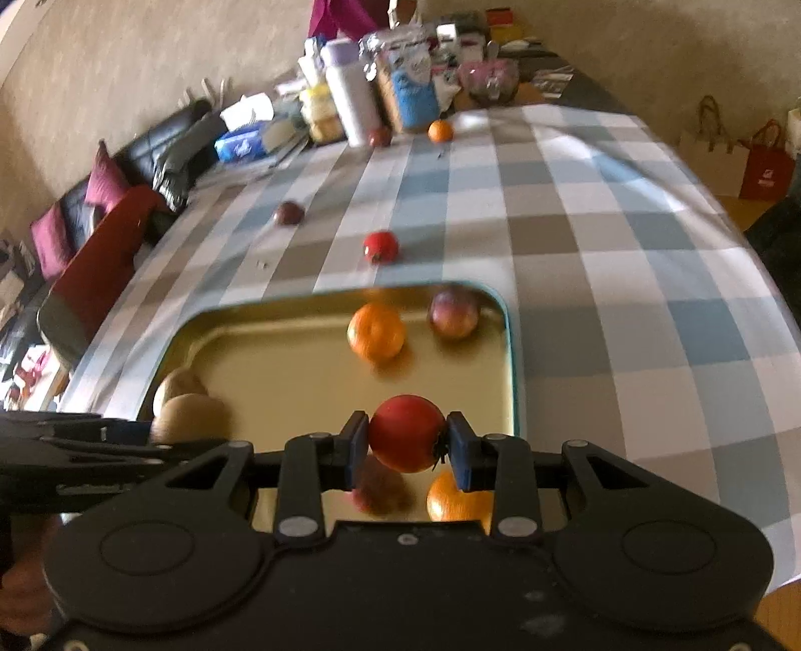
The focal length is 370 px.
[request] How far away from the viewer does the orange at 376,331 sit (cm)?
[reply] 26.2 cm
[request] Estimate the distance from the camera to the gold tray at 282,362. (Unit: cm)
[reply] 30.1 cm
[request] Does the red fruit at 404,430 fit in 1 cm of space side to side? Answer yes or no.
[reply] no
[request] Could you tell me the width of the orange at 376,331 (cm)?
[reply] 4.2 cm
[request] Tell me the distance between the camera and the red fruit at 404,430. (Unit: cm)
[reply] 12.9 cm
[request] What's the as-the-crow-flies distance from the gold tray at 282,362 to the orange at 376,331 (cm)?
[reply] 9.7 cm
